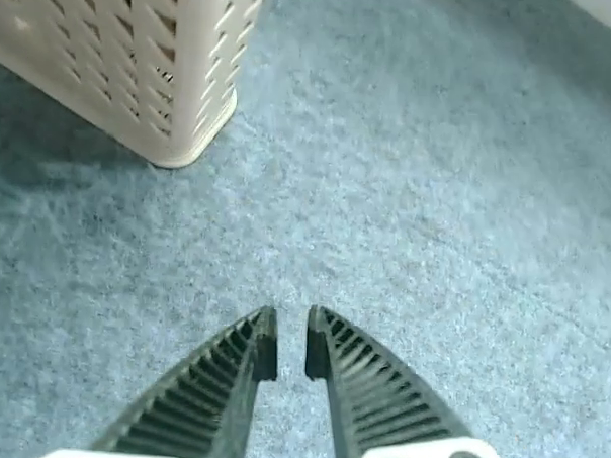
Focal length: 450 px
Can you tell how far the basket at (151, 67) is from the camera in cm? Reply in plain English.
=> Roughly 18.0 cm.
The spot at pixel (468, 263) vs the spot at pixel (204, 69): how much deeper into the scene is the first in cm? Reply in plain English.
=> It's 10.6 cm deeper.
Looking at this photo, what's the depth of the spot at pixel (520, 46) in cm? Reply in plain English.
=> I'd say 36.5 cm.
